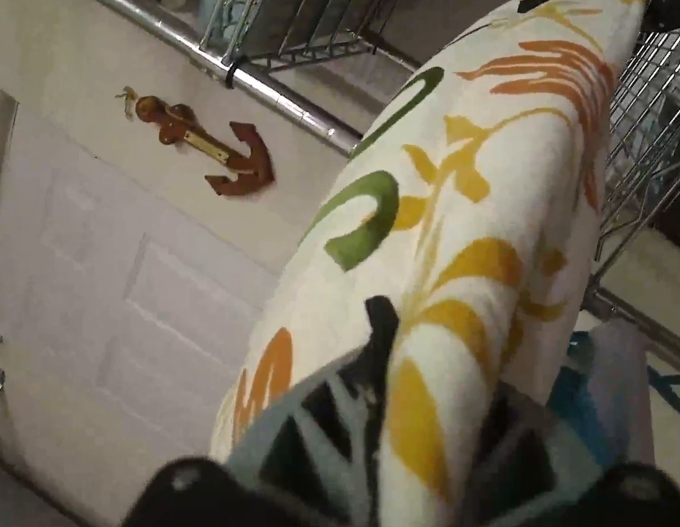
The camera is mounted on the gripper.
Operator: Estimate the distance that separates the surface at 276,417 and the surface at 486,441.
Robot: around 3.7 cm
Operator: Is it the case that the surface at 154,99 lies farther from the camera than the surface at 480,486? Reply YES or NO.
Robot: YES
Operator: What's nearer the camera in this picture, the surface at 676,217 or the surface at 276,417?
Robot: the surface at 276,417
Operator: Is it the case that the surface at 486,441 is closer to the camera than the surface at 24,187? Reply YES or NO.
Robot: YES
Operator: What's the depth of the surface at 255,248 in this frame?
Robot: around 117.0 cm
